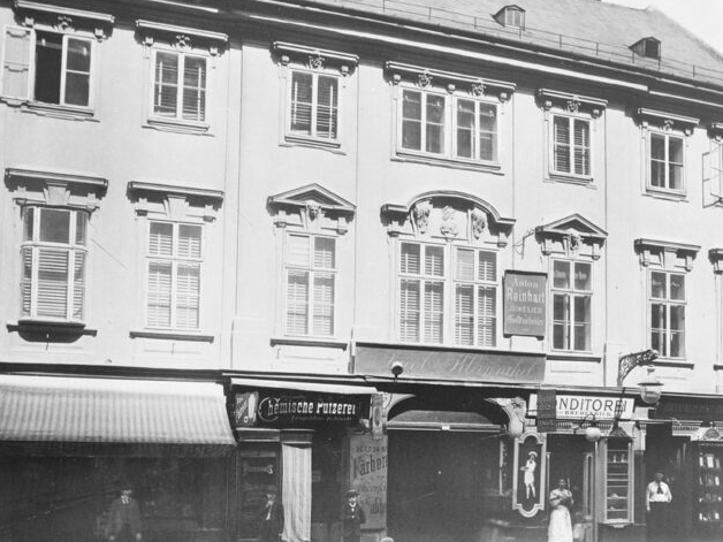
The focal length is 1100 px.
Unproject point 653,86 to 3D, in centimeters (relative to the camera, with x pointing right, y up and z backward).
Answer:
(568, 359, -2131)

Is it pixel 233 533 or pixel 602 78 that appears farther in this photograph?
pixel 602 78

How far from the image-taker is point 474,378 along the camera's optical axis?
62.4ft

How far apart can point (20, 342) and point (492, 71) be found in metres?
9.43

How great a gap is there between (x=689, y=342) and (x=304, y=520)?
854 centimetres

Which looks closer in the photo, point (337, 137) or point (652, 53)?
point (337, 137)

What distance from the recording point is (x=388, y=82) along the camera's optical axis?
1907 cm

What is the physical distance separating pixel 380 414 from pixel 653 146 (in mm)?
7956

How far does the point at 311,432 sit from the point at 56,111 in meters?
6.38

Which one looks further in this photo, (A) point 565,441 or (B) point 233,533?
(A) point 565,441

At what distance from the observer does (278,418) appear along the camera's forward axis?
1733cm

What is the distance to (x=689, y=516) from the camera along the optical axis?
20917 mm

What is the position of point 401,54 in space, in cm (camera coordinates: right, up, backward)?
(69, 377, -1912)

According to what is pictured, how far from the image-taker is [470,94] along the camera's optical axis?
19.6 meters

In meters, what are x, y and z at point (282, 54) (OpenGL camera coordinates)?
(-1.31, 3.59, -18.24)

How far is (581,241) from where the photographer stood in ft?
67.1

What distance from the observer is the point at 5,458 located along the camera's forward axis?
51.8ft

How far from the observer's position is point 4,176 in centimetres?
1630

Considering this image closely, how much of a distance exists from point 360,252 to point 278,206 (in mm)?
1649

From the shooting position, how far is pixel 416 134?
19.2 meters

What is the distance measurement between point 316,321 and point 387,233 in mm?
2019
